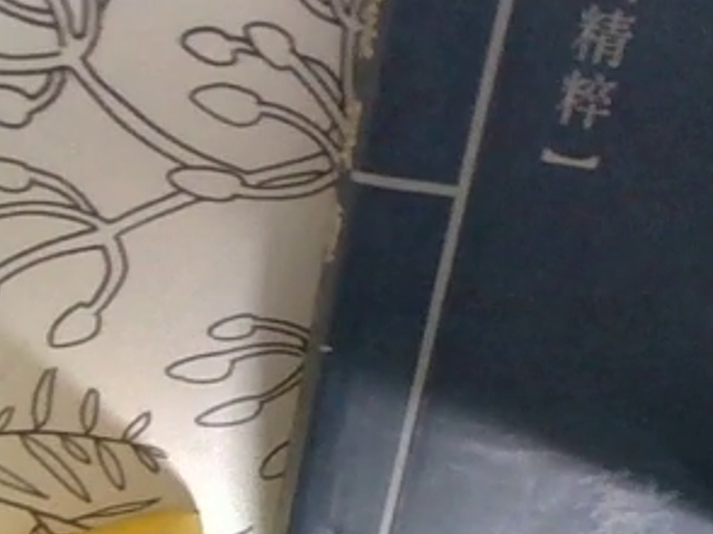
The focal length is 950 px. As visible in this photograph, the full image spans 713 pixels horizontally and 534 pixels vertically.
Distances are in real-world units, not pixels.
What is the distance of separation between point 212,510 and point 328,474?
1.2 centimetres

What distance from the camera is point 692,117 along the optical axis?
0.081 metres

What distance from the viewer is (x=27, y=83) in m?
0.077

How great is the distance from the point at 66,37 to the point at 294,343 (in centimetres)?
3.3

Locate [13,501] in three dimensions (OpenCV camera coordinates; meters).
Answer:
(-0.031, 0.021, 0.093)

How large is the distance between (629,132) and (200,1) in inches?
1.50

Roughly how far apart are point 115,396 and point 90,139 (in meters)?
0.024

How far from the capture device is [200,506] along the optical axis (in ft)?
0.316

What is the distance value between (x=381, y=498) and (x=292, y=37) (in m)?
0.047

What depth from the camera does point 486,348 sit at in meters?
0.090

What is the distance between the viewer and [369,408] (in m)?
0.092

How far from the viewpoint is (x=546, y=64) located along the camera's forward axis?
78 millimetres

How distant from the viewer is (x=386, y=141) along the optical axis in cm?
8.1

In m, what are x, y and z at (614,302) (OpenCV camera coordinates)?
(0.025, 0.003, 0.088)

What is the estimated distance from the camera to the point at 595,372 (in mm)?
92

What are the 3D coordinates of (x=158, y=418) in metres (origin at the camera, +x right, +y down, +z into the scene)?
(-0.018, 0.014, 0.092)

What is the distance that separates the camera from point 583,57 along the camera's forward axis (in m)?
0.078

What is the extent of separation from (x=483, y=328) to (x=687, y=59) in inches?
1.22
